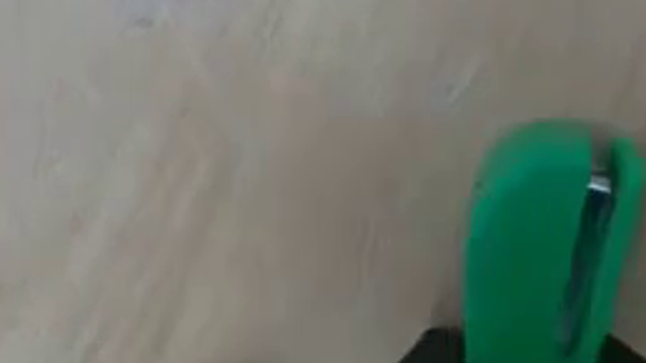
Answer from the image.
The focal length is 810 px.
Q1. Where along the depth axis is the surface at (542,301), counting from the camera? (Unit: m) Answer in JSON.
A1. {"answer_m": 0.086}

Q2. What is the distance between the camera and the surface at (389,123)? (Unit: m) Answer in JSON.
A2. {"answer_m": 0.099}

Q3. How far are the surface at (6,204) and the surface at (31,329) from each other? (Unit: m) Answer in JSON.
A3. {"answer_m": 0.018}

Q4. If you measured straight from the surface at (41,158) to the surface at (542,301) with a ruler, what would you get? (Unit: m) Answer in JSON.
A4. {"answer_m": 0.066}

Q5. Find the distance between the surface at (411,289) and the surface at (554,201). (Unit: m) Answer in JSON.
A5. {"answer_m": 0.028}

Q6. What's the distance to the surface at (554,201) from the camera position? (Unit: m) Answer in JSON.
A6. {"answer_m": 0.082}

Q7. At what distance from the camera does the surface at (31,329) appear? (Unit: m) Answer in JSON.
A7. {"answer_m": 0.117}

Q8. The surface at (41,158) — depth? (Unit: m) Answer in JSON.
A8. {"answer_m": 0.109}

